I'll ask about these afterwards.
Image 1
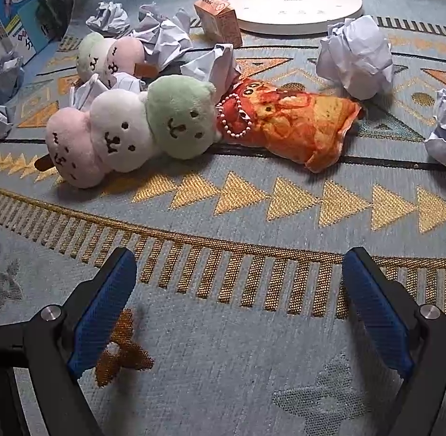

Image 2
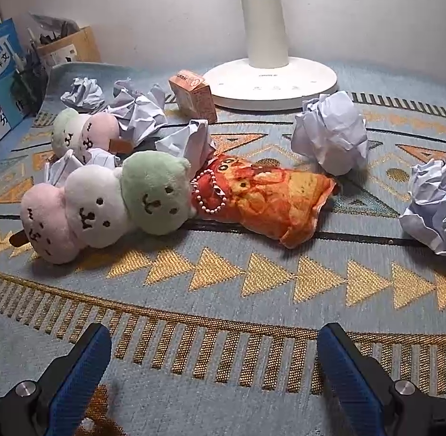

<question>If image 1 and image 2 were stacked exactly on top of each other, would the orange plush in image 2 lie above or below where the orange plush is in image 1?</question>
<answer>Below.</answer>
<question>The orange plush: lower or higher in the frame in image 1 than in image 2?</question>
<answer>Higher.</answer>
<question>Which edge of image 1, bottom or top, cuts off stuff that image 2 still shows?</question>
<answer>Top.</answer>
